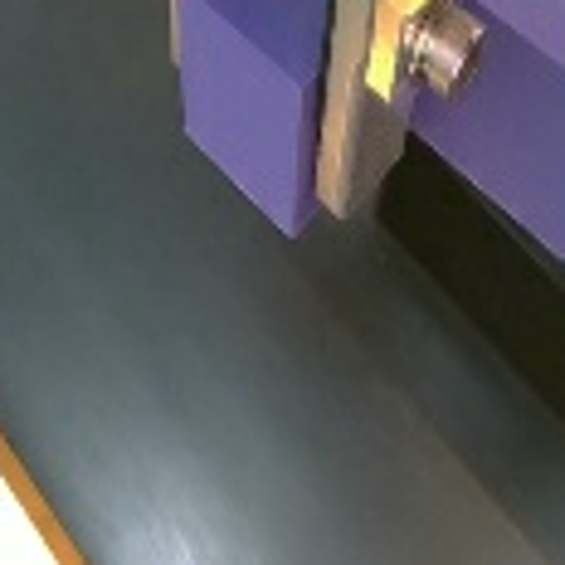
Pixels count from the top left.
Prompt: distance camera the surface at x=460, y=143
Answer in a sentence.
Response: The depth at the surface at x=460, y=143 is 0.160 m.

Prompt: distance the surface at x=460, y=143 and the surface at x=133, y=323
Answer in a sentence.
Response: Going straight from the surface at x=460, y=143 to the surface at x=133, y=323 covers 0.122 m.

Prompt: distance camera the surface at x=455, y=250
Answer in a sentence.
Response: In camera coordinates, the surface at x=455, y=250 has a depth of 0.227 m.

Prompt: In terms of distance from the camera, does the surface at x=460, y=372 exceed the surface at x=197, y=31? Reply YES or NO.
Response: YES.

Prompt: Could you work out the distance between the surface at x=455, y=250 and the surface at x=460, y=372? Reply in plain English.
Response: Straight-line distance, the surface at x=455, y=250 to the surface at x=460, y=372: 0.031 m.

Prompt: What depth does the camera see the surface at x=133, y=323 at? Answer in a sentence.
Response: Measured from the camera, the surface at x=133, y=323 is 0.242 m away.

